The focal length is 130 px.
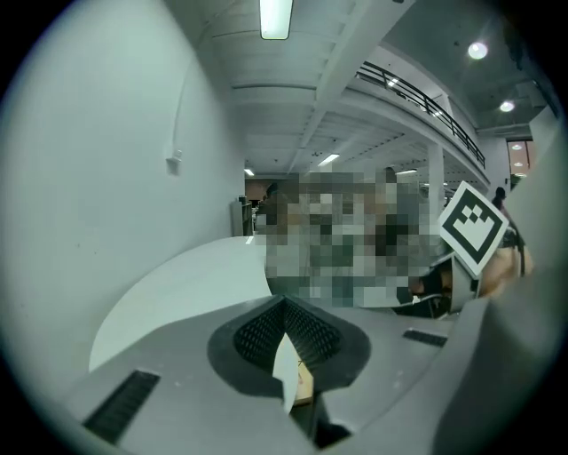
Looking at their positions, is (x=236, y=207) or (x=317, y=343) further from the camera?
(x=236, y=207)

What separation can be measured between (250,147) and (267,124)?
1.152m

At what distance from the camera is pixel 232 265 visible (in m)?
0.620

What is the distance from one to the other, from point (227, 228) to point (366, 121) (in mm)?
3027

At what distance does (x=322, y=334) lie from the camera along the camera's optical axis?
2.56 inches

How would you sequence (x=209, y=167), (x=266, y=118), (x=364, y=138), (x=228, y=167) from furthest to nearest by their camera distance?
(x=364, y=138)
(x=266, y=118)
(x=228, y=167)
(x=209, y=167)

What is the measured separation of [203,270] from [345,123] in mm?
3109

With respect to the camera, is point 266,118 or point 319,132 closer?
point 266,118

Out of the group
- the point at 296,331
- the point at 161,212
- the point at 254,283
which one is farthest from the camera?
the point at 161,212

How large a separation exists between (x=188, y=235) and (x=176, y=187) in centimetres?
32.4

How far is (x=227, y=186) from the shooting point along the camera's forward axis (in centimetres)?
154.3

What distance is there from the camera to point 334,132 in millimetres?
2465

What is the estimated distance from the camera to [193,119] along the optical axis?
677 mm

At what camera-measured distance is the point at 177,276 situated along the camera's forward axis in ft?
1.535

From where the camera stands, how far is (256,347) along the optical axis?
0.069 meters

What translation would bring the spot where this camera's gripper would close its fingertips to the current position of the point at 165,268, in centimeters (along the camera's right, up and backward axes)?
(-56.9, -13.8, -39.9)

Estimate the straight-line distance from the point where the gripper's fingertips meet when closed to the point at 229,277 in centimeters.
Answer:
48.5

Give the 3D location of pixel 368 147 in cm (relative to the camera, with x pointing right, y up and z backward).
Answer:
(230.6, 219.4, -289.0)

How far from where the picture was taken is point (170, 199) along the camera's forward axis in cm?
61.6

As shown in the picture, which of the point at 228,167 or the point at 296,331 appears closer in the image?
the point at 296,331

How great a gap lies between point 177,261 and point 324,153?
4322 mm

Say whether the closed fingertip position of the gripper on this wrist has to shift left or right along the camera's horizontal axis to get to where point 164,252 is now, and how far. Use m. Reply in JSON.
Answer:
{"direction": "left", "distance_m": 0.631}

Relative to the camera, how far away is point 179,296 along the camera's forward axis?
36.4cm

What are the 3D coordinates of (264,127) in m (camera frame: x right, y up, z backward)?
(-0.373, 2.066, -2.332)

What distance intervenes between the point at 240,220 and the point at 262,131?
2.142 metres

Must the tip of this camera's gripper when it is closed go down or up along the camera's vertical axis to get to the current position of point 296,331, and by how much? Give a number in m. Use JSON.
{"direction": "down", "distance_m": 0.025}

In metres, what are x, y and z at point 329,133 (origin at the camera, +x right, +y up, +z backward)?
(1.051, 2.124, -2.525)
